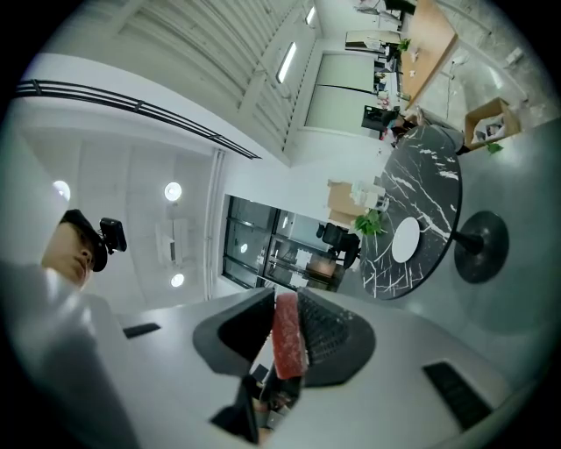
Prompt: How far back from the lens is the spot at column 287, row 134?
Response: 11 ft

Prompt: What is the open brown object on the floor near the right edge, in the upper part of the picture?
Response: A cardboard box

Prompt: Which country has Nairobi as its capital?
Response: Nairobi is the capital of Kenya.

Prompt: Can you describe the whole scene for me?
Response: This is a sideways fisheye view of a bright white office-like room, with a gripper holding a reddish, meat-like piece near the bottom. A black table with white marble-style veins stands to the right with a white plate on it, and desks and clutter are behind it. A person wearing a dark cap with a camera attached is partly visible at the left.

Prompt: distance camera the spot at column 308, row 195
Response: 11 ft

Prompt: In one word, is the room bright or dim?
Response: Bright

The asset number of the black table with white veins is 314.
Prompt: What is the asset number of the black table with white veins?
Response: The black table's asset number is 314.

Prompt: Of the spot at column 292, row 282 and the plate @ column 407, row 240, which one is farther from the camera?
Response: The spot at column 292, row 282

